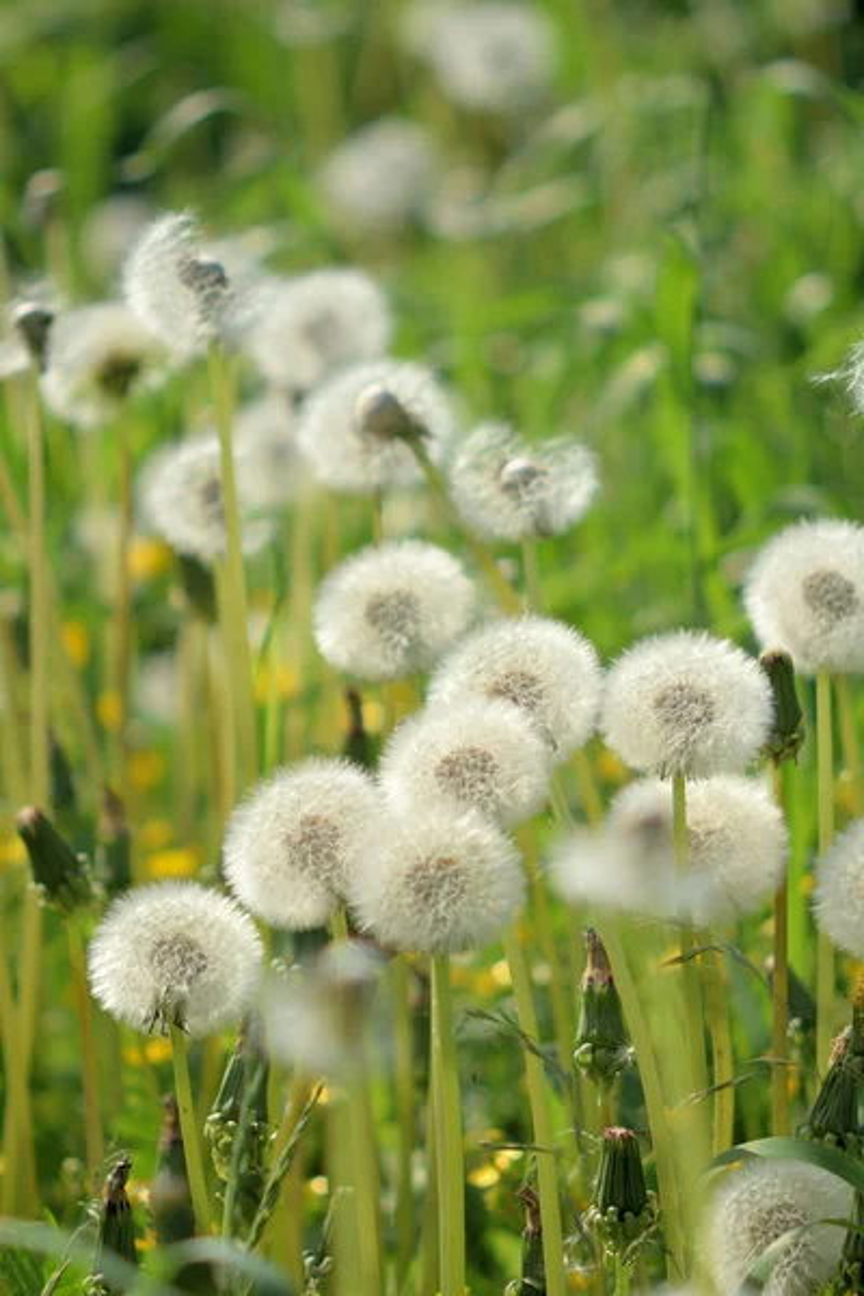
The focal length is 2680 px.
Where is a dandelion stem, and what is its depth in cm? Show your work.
Position in the image: (821, 847)
Edges: (817, 1068), (821, 670)
Size in pixels = √((821 - 817)² + (1068 - 670)²) = 398 px
Real size ≈ 11.4 cm
Distance = focal length × real size / size in pixels = 2680 × 11.4 / 398 = 76.8 cm
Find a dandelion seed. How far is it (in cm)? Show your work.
Position in the image: (176, 960)
Edges: (89, 957), (260, 960)
Size in pixels = √((260 - 89)² + (960 - 957)²) = 171 px
Real size ≈ 4.5 cm
Distance = focal length × real size / size in pixels = 2680 × 4.5 / 171 = 70.5 cm
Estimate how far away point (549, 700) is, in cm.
71.2
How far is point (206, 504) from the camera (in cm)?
97.4
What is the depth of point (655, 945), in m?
0.79
